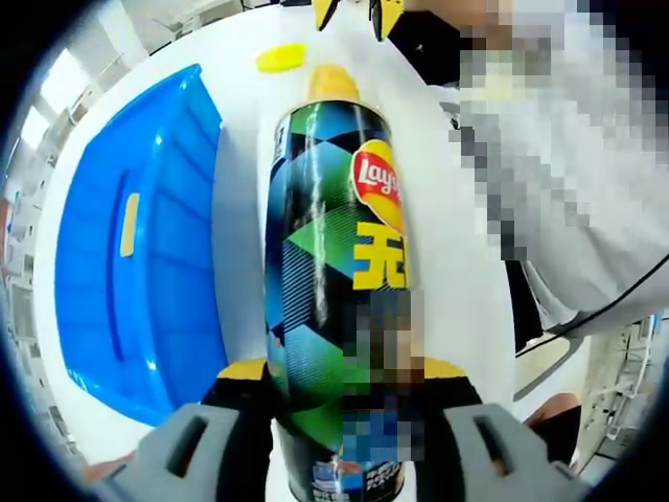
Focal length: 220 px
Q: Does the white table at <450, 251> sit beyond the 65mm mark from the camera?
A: Yes.
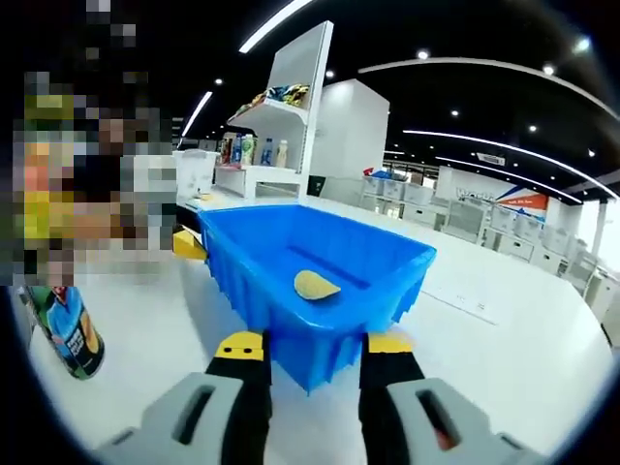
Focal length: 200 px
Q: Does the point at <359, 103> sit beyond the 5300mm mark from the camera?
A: No.
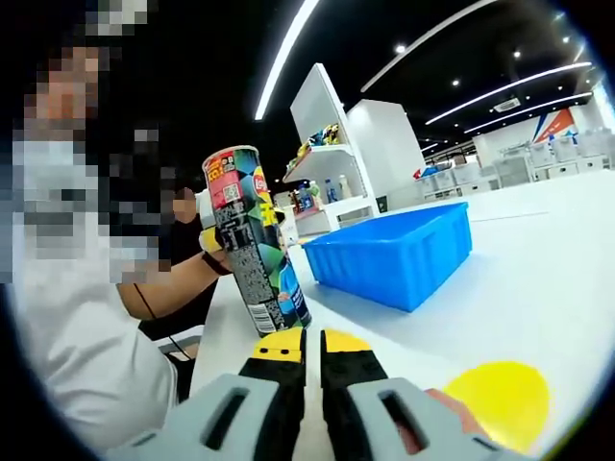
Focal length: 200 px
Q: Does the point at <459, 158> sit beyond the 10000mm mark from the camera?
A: No.
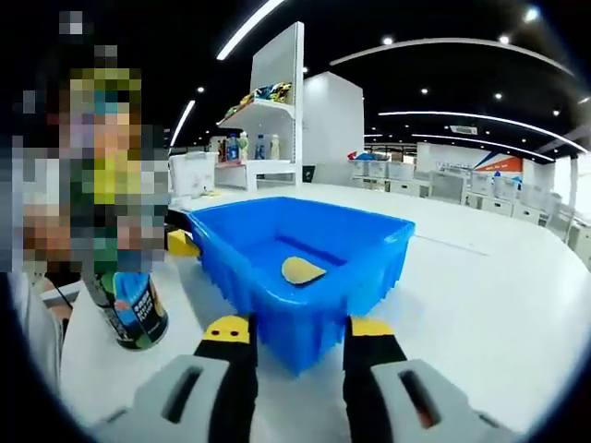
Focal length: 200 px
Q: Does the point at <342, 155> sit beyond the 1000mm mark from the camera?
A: Yes.
